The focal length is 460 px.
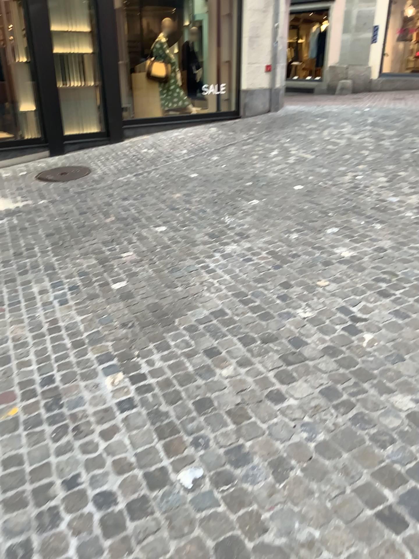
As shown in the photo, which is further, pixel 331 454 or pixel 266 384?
pixel 266 384

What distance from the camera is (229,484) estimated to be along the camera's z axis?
1676 millimetres

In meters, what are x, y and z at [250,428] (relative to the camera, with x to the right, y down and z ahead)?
(0.17, 0.64, 1.92)

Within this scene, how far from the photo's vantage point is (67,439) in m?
1.96

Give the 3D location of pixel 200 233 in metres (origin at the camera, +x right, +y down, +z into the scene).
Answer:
(-0.07, -0.34, 3.96)

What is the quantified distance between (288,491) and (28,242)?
11.0ft

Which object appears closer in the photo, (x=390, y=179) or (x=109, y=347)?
(x=109, y=347)

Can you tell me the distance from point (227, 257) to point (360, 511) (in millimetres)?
2157

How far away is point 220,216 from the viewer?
4.31 m

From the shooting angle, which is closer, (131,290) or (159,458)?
(159,458)

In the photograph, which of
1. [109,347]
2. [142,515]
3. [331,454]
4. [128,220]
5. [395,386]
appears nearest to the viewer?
[142,515]

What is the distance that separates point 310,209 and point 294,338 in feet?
6.71

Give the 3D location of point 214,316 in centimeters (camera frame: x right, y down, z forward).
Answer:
(3, 25, 274)

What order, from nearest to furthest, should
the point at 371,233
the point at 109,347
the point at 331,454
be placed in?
1. the point at 331,454
2. the point at 109,347
3. the point at 371,233

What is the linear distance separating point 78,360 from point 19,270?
1487mm

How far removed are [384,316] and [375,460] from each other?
3.29 ft

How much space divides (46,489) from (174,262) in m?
2.00

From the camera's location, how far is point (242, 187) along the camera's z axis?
16.3ft

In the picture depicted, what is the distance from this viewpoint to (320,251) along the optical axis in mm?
3389

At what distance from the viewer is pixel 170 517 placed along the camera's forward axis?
62.1 inches

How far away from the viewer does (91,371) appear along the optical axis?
238 cm

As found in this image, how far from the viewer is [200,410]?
2.04 meters

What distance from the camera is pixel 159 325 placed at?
271cm
